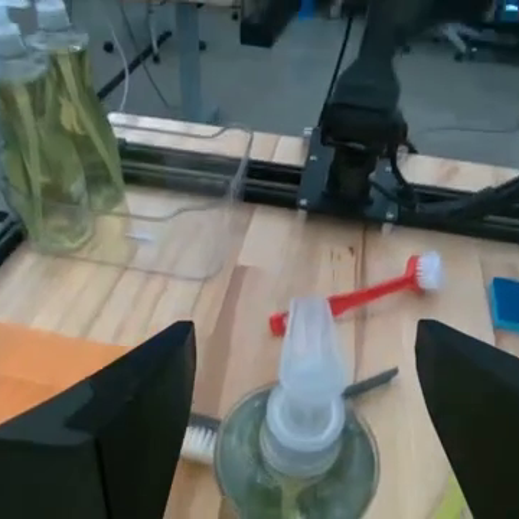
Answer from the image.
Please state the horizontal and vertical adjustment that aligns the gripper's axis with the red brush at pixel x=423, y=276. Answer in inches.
6.0 in right, then 4.9 in down
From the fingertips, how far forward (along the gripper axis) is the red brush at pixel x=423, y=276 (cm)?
35.9 cm
